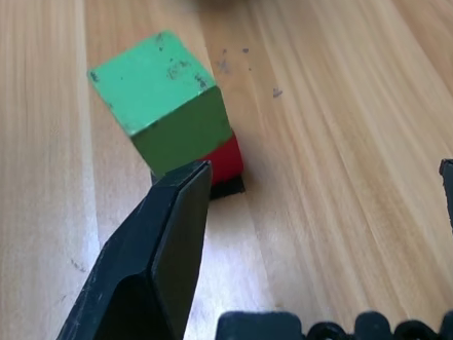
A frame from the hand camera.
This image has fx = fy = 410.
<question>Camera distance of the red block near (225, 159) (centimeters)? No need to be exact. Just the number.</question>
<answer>20</answer>
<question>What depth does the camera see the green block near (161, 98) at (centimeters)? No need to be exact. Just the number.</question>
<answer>15</answer>
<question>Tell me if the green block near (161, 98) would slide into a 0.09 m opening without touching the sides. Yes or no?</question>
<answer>Yes.</answer>
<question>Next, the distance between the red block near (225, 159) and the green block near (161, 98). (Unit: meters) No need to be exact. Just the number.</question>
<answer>0.06</answer>
